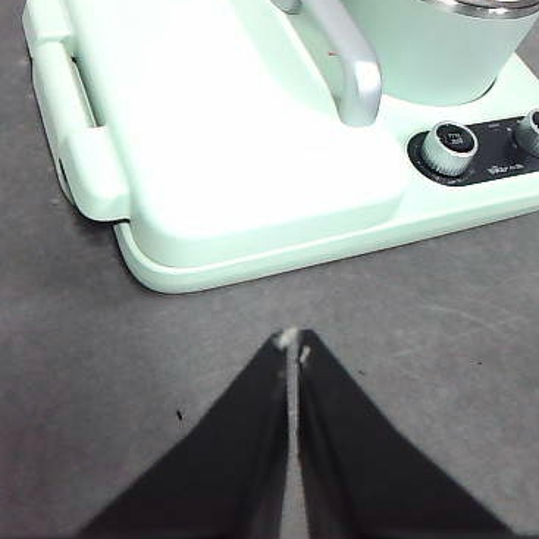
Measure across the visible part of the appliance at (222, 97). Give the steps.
Physical span: about 31.7 cm
Edge pixels: (48, 137), (528, 28)
Apparent span = sqrt((528 - 48)^2 + (137 - 28)^2) = 492 px
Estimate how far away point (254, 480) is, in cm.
8.1
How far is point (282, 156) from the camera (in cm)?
37.2
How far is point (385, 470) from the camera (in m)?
0.077
